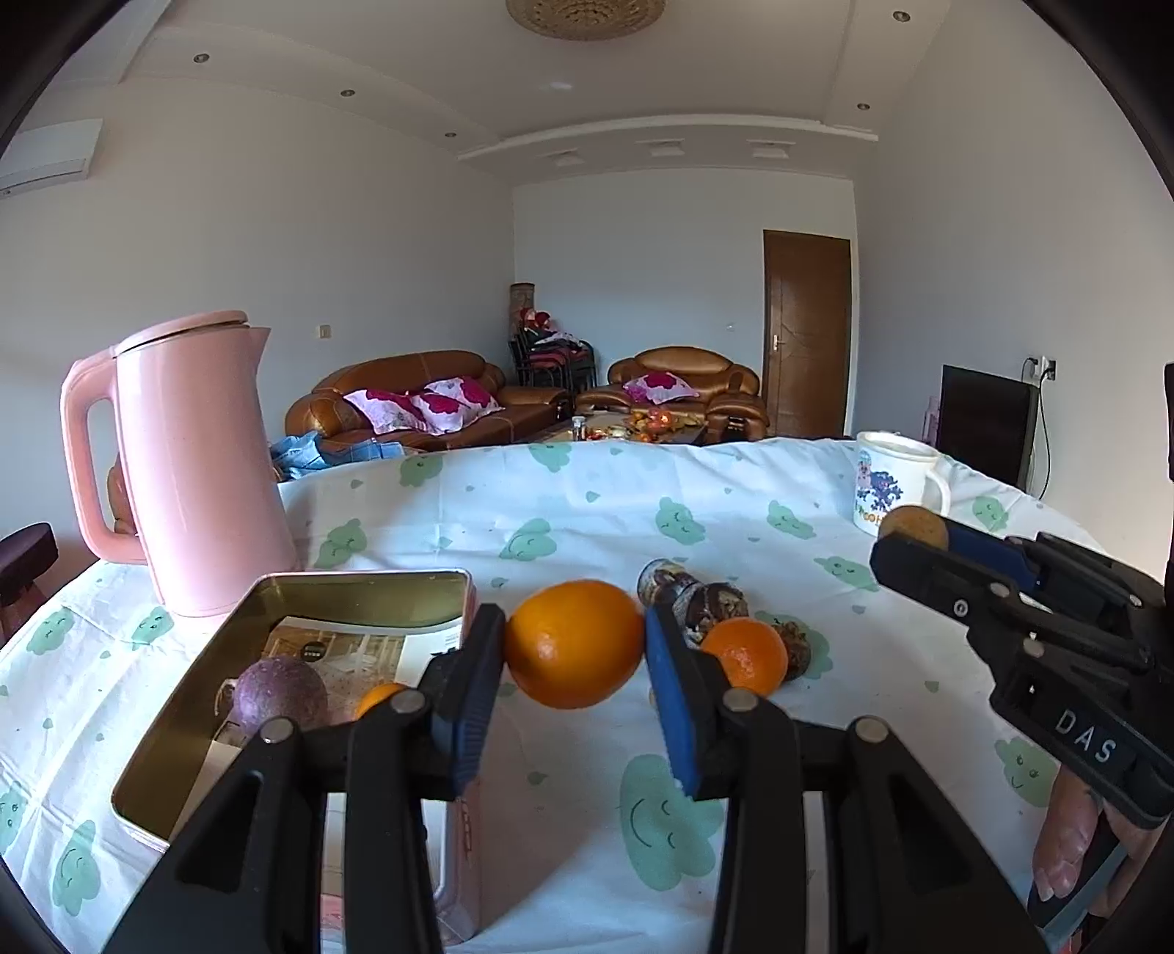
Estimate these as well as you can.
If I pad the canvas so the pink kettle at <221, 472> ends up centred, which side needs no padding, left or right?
Right.

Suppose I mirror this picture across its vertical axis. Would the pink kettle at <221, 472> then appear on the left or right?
Right.

